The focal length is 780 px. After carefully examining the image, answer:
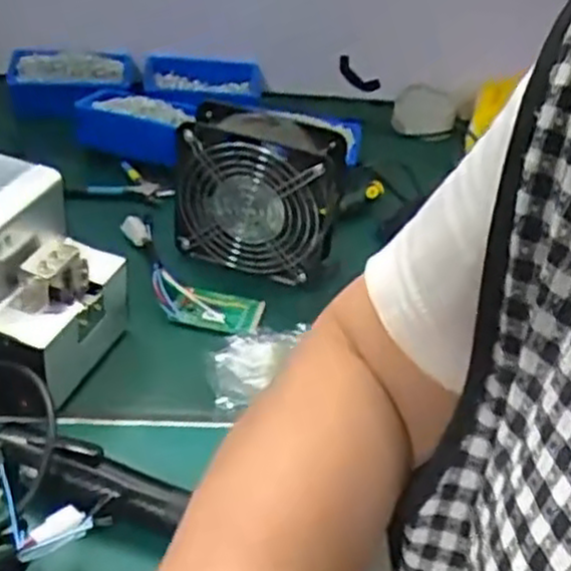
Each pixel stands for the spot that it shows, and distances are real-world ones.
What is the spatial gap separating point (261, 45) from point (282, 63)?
9.5 cm

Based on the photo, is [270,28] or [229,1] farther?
[270,28]

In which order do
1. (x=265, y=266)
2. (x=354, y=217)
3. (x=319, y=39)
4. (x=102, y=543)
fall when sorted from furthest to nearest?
(x=319, y=39)
(x=354, y=217)
(x=265, y=266)
(x=102, y=543)

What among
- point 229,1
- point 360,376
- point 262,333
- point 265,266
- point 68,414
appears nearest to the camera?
point 360,376

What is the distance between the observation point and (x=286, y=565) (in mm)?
210

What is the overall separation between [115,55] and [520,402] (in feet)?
3.00

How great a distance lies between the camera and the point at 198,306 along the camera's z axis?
0.73 meters

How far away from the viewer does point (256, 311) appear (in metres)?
0.73

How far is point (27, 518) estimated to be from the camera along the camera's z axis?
50.5cm

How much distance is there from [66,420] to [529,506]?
448 mm

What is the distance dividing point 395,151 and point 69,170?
404 millimetres

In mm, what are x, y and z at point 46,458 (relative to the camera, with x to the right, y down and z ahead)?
(-163, 118, 530)

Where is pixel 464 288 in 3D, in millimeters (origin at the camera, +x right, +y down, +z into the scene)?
(63, 1, 275)

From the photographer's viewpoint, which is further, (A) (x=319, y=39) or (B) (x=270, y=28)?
(A) (x=319, y=39)

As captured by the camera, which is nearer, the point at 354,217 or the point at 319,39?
the point at 354,217

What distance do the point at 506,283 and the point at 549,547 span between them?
87 mm

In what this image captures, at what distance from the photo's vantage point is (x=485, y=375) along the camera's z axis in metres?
0.28

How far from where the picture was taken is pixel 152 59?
103.0 centimetres

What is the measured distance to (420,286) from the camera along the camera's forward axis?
285 mm

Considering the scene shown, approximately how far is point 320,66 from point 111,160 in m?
0.58

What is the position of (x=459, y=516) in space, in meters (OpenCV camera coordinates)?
(0.067, 0.089, 0.302)

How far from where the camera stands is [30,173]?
24.02 inches

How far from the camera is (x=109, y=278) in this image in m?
0.63
